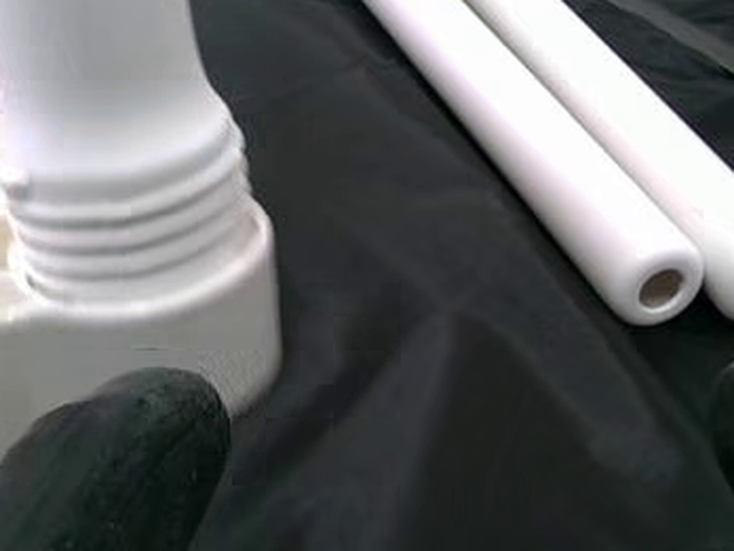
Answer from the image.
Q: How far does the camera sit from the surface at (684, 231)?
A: 8.5 in.
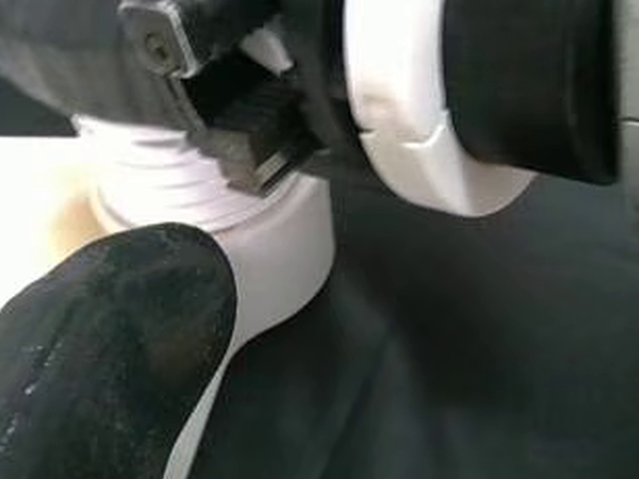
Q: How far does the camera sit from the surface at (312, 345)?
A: 9.6 in.
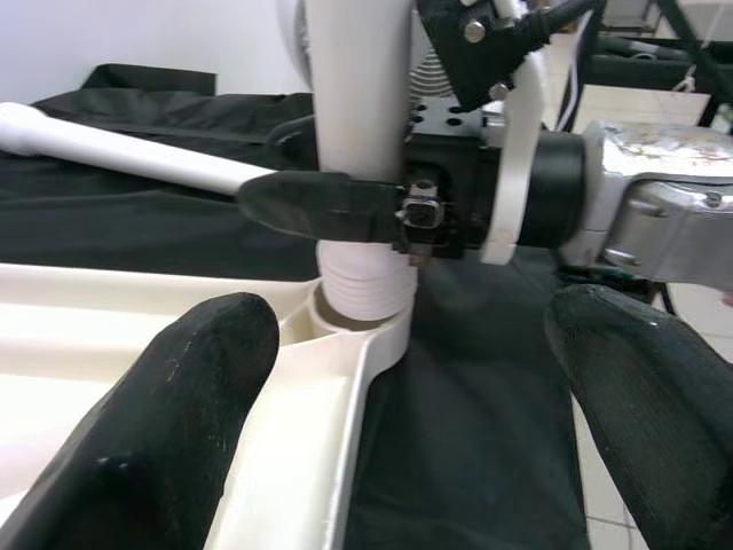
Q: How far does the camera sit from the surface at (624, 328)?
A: 3.0 in.
